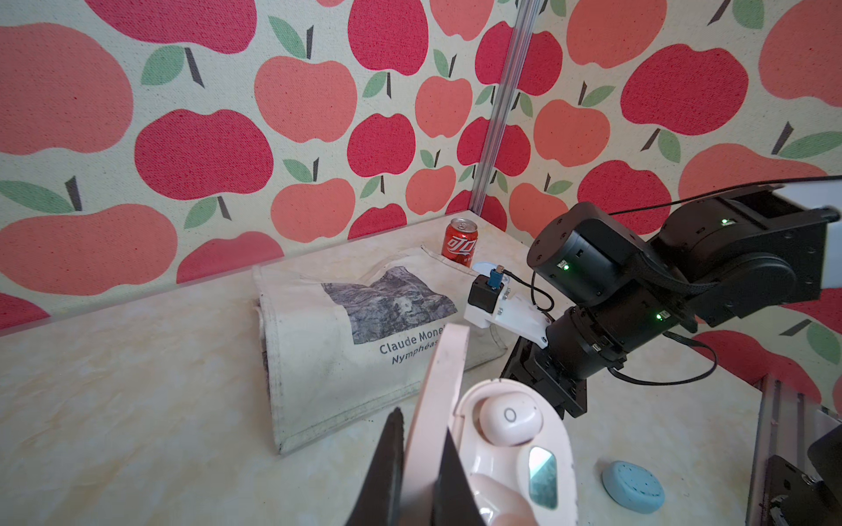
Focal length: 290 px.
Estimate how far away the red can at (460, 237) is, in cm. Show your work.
True span ≈ 8.2 cm
Edges: (454, 261), (465, 219)
Apparent span = √((465 − 454)² + (261 − 219)²) = 43 px
Distance = focal length × true span / apparent span = 290 × 8.2 / 43 = 55.3 cm
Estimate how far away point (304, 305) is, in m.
0.379
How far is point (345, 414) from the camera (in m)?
0.362
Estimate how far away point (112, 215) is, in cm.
43.4
